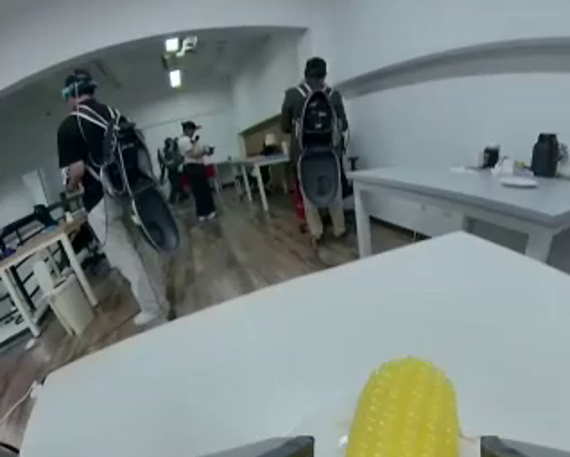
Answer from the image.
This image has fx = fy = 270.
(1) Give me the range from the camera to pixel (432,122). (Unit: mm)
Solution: 1923
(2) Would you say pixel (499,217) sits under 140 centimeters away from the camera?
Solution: yes
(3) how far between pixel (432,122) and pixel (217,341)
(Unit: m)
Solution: 2.239
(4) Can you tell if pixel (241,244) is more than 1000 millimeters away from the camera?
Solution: yes
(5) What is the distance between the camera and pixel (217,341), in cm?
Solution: 27.6
